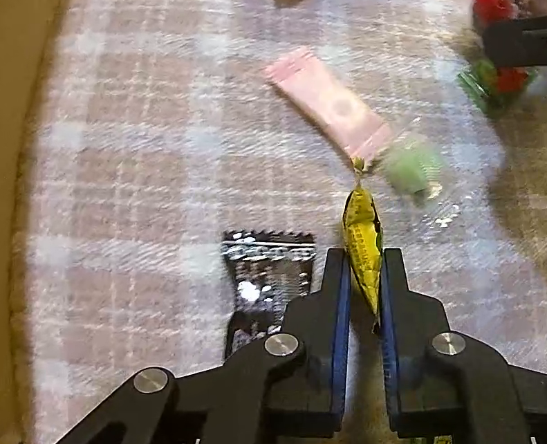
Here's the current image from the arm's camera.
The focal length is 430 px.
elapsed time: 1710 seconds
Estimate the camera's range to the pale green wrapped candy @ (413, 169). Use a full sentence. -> The pale green wrapped candy @ (413, 169) appears at a camera distance of 144 mm.
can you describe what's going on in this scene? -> a black two-fingered gripper is holding a shiny yellow wrapped item above a plaid cloth. a pink packet, a pale green item in clear wrap and a shiny black packet lie nearby. there's something red and green near the top right corner, and a tan edge runs down the left side.
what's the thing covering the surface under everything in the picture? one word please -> tablecloth
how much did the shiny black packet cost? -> i can't tell its price from the photo.
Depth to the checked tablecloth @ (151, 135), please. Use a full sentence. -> The picture puts the checked tablecloth @ (151, 135) at a depth of 136 mm.
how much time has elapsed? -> 1710 seconds
